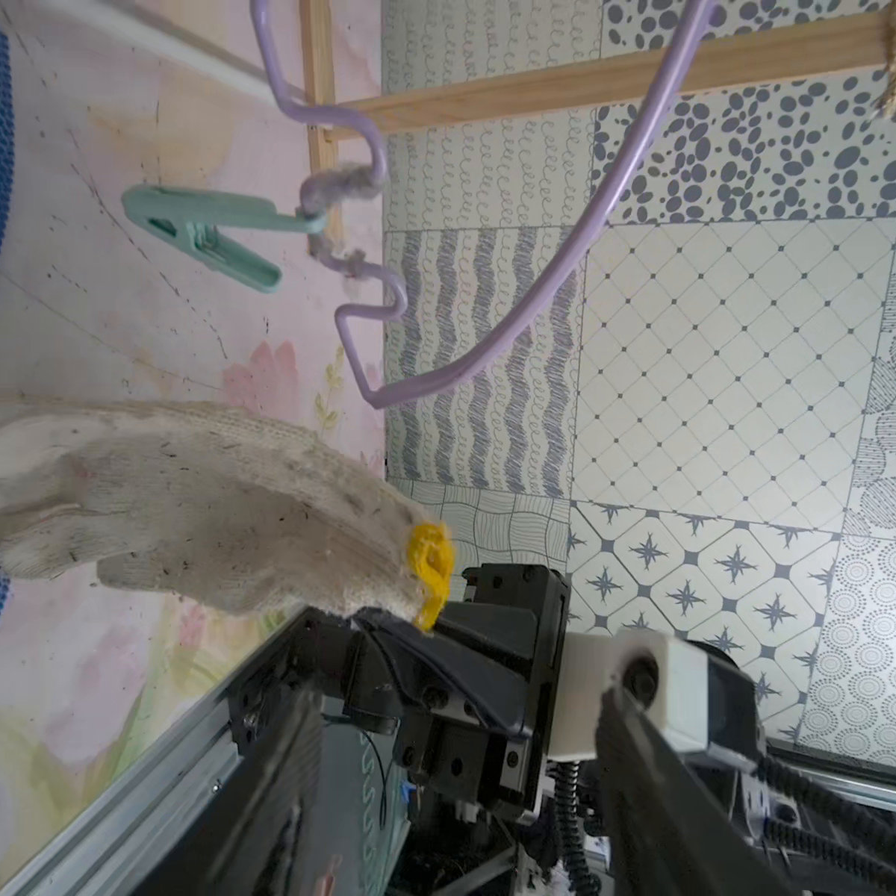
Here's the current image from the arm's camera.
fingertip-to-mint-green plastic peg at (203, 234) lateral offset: Left 99mm.
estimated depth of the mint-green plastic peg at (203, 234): 194mm.
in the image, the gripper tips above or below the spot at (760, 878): Above.
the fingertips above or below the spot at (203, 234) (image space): Below.
